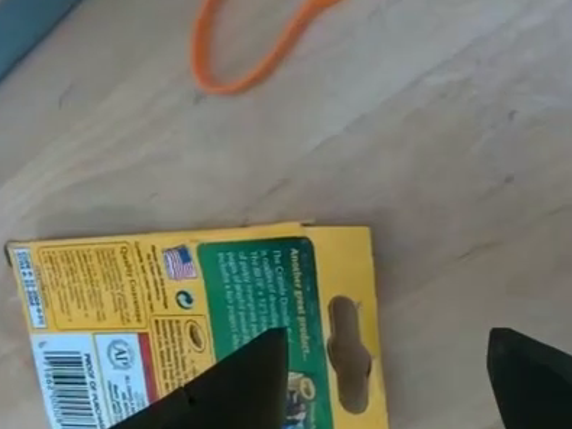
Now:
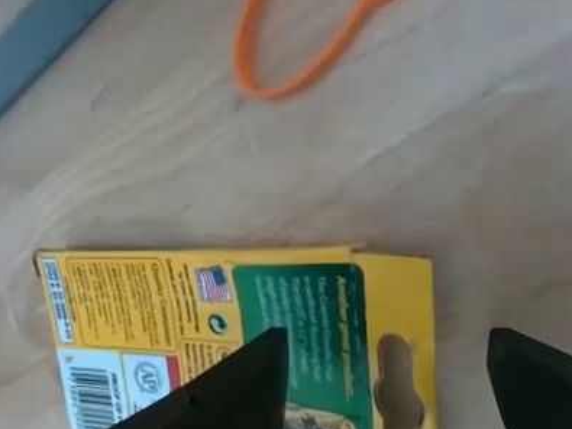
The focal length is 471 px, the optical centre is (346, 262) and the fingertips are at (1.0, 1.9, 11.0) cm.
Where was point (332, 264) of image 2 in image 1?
[285, 237]
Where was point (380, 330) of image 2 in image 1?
[330, 293]
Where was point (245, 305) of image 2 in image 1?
[209, 280]
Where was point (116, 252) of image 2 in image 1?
[87, 239]
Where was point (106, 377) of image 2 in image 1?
[80, 358]
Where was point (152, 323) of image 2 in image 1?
[123, 304]
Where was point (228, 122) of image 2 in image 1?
[188, 116]
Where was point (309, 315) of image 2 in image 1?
[267, 285]
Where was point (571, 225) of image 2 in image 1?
[487, 196]
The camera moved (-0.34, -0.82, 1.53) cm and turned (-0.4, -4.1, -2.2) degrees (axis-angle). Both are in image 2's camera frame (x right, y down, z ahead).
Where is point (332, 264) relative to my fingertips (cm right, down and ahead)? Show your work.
Match in image 1: (285, 237)
Lens distortion: small
With the camera's turn undone = (285, 237) rotated by (0.4, 4.1, 2.2) degrees = (320, 232)
Shift in y = 232 - 264 = -32 px
Pixels from centre = 232 - 262 = -30 px
Depth = (focal length * move down - pixels from centre * move ahead) / shift = (471 * (-0.82) - (-30) * 1.53) / (-32) = (-386.22 - (-45.9)) / (-32) = -340.32 / (-32) = 10.6 cm
Right of the camera = (x - centre x) * depth / focal length = (332 - 346) * 10.6 / 471 = -0.3 cm
Down from the camera = (y - centre y) * depth / focal length = (264 - 262) * 10.6 / 471 = 0.0 cm
From the fingertips = (right, down, depth) - fingertips = (-0.3, 0.0, 10.6) - (1.0, 1.9, 11.0) = (-1.3, -1.9, -0.4) cm
Between the fingers? no
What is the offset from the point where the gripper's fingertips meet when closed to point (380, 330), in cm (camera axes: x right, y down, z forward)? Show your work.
Match in image 1: (330, 293)
Lens distortion: small
With the camera's turn undone = (330, 293) rotated by (0.4, 4.1, 2.2) degrees = (363, 290)
Shift in y = 290 - 330 = -40 px
Pixels from centre = 290 - 262 = 28 px
Depth = (focal length * move down - pixels from centre * move ahead) / shift = (471 * (-0.82) - 28 * 1.53) / (-40) = (-386.22 - 42.84) / (-40) = -429.06 / (-40) = 10.7 cm
Right of the camera = (x - centre x) * depth / focal length = (380 - 346) * 10.7 / 471 = 0.8 cm
Down from the camera = (y - centre y) * depth / focal length = (330 - 262) * 10.7 / 471 = 1.5 cm
From the fingertips = (right, down, depth) - fingertips = (0.8, 1.5, 10.7) - (1.0, 1.9, 11.0) = (-0.2, -0.4, -0.3) cm
Between the fingers? yes
